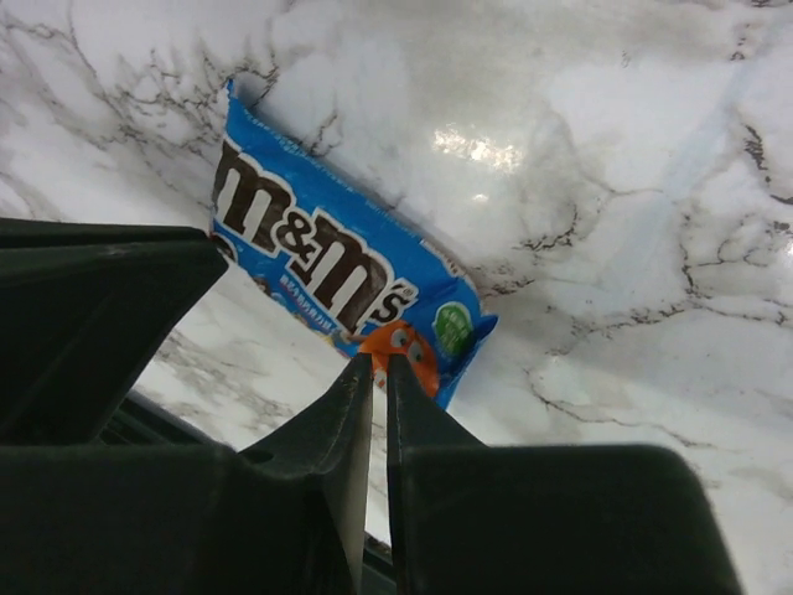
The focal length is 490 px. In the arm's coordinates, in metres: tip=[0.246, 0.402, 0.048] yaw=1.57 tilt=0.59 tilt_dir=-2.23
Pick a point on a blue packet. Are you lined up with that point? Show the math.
Blue packet: pixel (362, 279)
Spot straight below the gripper: (424, 315)
Gap right in the picture: about -0.011 m
Gap up in the picture: about 0.022 m
Picture right, in the arm's axes = (cos(yaw), sin(yaw)) = (cos(1.57), sin(1.57)) = (0.001, 1.000)
Picture up, in the arm's axes = (-sin(yaw), cos(yaw)) = (-1.000, 0.001)
Move = gap right * picture right + gap up * picture up = -0.011 * (0.001, 1.000) + 0.022 * (-1.000, 0.001) = (-0.022, -0.011) m
Goal = tip + move = (0.246, 0.402) + (-0.022, -0.011) = (0.224, 0.391) m
Length of the move = sqrt((-0.022)^2 + (-0.011)^2) = 0.025 m
Lined up (within 0.02 m)? 0.025 >= 0.02, so no
